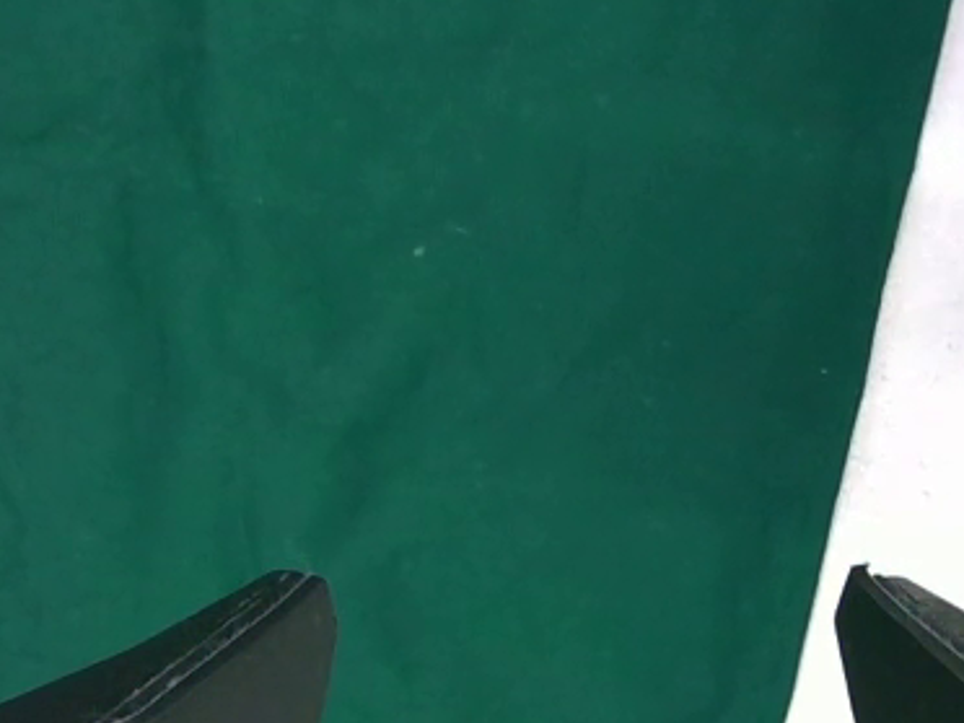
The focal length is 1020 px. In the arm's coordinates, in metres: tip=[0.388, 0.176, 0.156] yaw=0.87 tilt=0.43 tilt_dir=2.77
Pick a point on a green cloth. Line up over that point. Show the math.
Green cloth: at (392, 213)
Spot straight below the gripper: (653, 285)
Gap right in the picture ≈ -0.072 m
Gap up in the picture ≈ 0.017 m
Picture right, in the arm's axes = (cos(yaw), sin(yaw)) = (cos(0.87), sin(0.87)) = (0.645, 0.764)
Picture up, in the arm's axes = (-sin(yaw), cos(yaw)) = (-0.764, 0.645)
Move = gap right · picture right + gap up · picture up = -0.072 · (0.645, 0.764) + 0.017 · (-0.764, 0.645) = (-0.059, -0.044) m
Target = tip + move = (0.388, 0.176) + (-0.059, -0.044) = (0.329, 0.132) m
Length of the move = √((-0.059)² + (-0.044)²) = 0.074 m
Lined up already (within 0.02 m)? 0.074 ≥ 0.02, so no
